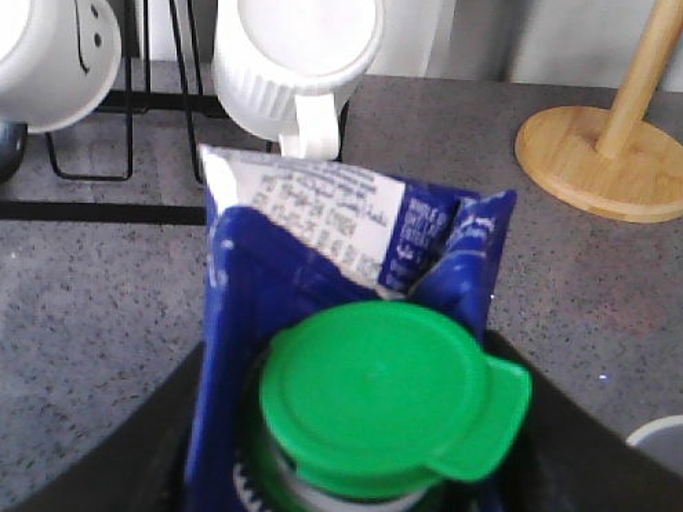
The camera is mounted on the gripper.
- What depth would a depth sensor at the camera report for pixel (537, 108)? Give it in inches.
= 21.7
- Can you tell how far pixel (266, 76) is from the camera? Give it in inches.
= 11.6
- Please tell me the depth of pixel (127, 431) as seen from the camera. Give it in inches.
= 3.3
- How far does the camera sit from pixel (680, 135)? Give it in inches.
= 21.1
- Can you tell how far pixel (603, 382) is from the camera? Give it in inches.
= 13.7
